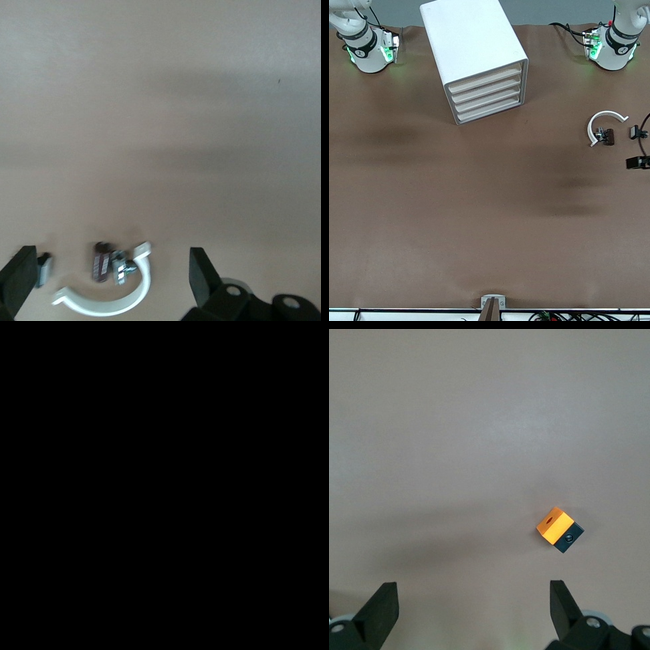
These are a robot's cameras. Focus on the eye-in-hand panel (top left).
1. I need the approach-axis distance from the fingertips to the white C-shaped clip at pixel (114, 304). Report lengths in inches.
around 11.2in
